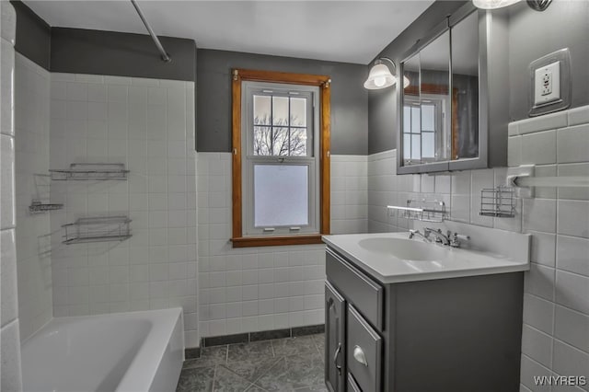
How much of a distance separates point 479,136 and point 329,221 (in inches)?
53.5

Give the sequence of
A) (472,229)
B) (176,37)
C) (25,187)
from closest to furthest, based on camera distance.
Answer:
1. (472,229)
2. (25,187)
3. (176,37)

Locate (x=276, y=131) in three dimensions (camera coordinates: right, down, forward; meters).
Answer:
(-0.15, -0.56, 2.31)

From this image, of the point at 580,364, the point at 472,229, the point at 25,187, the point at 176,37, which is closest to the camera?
the point at 580,364

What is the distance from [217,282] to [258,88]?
1.63m

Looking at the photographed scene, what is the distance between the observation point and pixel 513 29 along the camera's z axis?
1.12 meters

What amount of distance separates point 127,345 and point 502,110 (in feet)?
8.07

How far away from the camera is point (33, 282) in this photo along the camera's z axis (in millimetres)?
1676

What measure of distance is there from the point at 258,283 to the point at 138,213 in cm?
106

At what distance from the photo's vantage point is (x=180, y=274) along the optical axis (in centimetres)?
200

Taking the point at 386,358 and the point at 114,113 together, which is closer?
the point at 386,358

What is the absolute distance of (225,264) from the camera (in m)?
2.16

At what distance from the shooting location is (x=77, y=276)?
1873 mm

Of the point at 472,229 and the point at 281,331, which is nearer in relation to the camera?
the point at 472,229

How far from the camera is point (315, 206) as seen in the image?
2373mm

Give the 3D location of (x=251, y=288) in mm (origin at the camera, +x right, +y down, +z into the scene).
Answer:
(-351, 758, 2201)

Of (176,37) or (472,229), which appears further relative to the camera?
(176,37)

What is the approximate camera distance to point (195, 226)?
6.64 ft

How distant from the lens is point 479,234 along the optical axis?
128 cm

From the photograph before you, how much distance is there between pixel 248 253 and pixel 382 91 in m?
1.70

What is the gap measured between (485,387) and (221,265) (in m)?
1.74

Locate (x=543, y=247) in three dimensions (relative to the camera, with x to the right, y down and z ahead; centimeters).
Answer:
(94, 20, 102)

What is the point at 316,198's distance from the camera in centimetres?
237
